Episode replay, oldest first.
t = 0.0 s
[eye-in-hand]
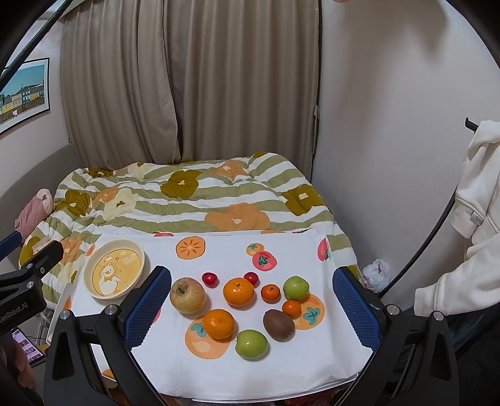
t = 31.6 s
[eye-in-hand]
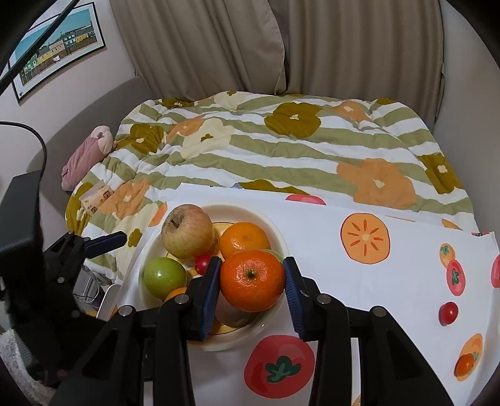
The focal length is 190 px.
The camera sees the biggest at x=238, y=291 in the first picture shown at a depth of 336 mm.
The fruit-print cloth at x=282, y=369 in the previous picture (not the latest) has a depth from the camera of 246 mm.
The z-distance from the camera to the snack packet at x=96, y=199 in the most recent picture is 604 mm.
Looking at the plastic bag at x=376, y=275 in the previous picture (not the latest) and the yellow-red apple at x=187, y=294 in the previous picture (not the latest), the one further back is the plastic bag.
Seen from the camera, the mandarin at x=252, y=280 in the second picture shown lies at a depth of 96 mm.
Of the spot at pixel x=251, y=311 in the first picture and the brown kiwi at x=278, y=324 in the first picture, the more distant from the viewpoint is the spot at pixel x=251, y=311 in the first picture.
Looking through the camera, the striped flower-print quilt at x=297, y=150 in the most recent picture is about 654 mm away.
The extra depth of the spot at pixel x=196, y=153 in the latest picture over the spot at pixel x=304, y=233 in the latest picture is 493 mm.
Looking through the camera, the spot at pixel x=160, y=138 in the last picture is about 878 mm away.
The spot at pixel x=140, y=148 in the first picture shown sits 1259 mm from the camera.
